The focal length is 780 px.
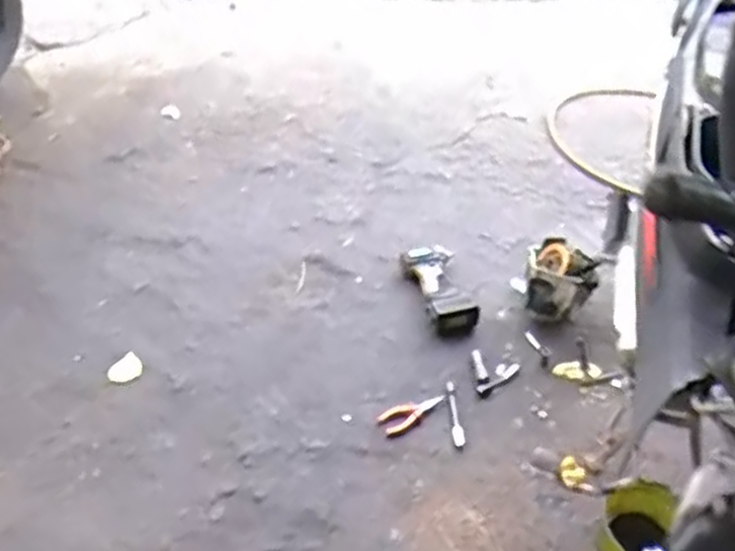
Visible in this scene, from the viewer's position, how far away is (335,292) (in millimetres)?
1942

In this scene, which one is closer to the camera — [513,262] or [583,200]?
[513,262]

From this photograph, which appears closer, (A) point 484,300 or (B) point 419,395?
(B) point 419,395

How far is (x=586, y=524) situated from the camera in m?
1.503

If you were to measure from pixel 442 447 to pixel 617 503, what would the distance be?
0.358 m

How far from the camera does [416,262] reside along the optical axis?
1984mm

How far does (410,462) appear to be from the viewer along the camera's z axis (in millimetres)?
1617

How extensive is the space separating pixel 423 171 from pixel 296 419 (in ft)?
3.076

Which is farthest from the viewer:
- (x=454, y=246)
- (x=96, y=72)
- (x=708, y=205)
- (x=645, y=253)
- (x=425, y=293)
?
(x=96, y=72)

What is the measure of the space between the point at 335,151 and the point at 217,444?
1023mm

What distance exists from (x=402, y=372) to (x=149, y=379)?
1.828 ft

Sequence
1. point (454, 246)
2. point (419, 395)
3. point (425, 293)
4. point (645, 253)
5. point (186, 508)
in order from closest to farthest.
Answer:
point (645, 253) → point (186, 508) → point (419, 395) → point (425, 293) → point (454, 246)

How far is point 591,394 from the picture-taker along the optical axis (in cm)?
174.1

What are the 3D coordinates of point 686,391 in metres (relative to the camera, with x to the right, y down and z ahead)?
(0.463, 0.168, 1.136)

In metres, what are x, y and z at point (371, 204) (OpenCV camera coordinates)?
(0.010, -0.200, 2.191)

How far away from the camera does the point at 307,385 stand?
1726 millimetres

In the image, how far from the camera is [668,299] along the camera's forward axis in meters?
1.227

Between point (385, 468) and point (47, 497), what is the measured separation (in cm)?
66.3

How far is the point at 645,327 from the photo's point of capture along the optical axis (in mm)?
1284

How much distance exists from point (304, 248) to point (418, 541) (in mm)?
849

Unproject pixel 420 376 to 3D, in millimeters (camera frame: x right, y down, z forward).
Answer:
(118, 224, 1747)

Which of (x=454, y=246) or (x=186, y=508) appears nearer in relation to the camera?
(x=186, y=508)

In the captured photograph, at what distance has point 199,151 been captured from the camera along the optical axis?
2.300 m
